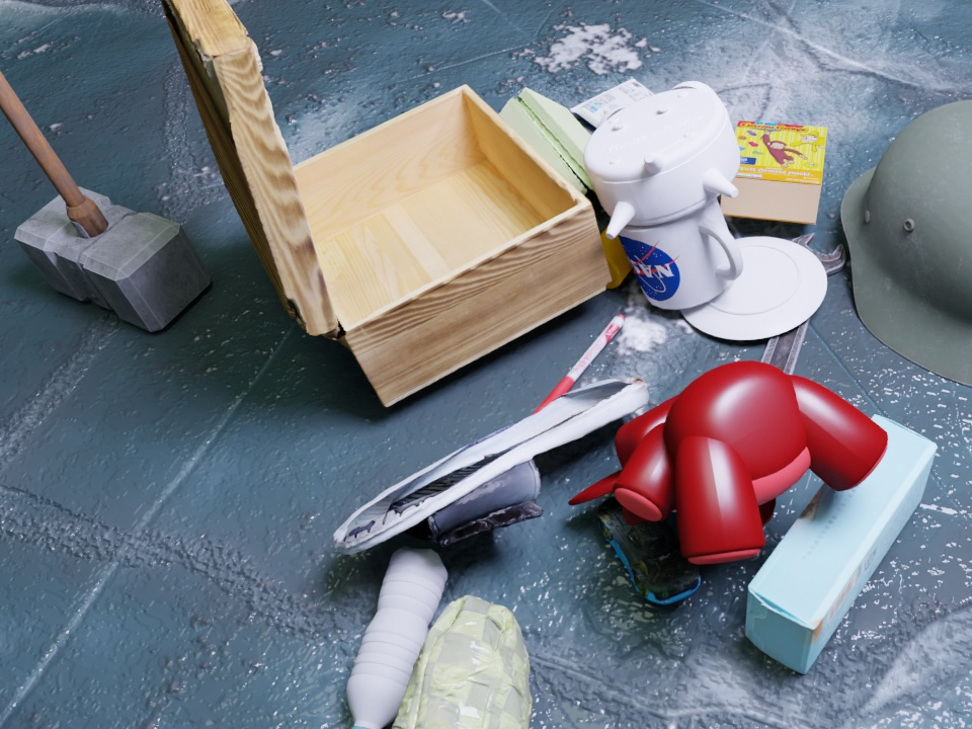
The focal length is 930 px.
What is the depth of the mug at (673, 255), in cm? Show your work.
Edge pixels: (636, 278), (732, 233)
Physical size across the line of sight: about 9.2 cm
Size in pixels = sqrt((732 - 636)^2 + (278 - 233)^2) = 106 px
Distance = focal length * physical size / size in pixels = 930 * 9.2 / 106 = 80.7 cm
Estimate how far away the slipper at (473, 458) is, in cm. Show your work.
Edge pixels: (333, 542), (642, 380)
Physical size across the line of sight: about 26.3 cm
Size in pixels = sqrt((642 - 333)^2 + (542 - 380)^2) = 349 px
Distance = focal length * physical size / size in pixels = 930 * 26.3 / 349 = 70.1 cm
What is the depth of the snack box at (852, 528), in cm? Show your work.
Edge pixels: (912, 430), (763, 652)
Physical size across the line of sight: about 18.5 cm
Size in pixels = sqrt((912 - 763)^2 + (652 - 430)^2) = 267 px
Distance = focal length * physical size / size in pixels = 930 * 18.5 / 267 = 64.4 cm
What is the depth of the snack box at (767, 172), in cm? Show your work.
Edge pixels: (779, 123), (769, 221)
Physical size across the line of sight: about 9.5 cm
Size in pixels = sqrt((779 - 769)^2 + (221 - 123)^2) = 99 px
Distance = focal length * physical size / size in pixels = 930 * 9.5 / 99 = 89.2 cm
